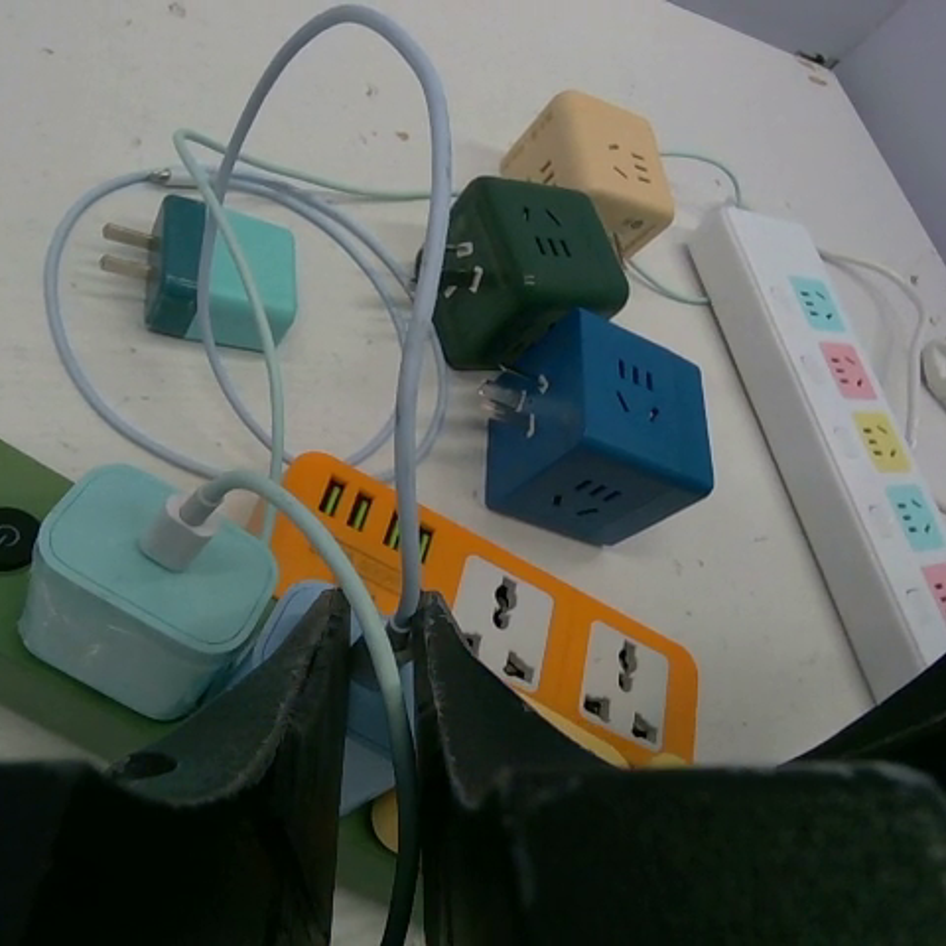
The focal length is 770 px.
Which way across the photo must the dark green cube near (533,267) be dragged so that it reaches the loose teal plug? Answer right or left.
left

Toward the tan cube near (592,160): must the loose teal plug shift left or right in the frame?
right

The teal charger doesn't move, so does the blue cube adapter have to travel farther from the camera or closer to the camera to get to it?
closer

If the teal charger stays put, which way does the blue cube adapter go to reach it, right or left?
left

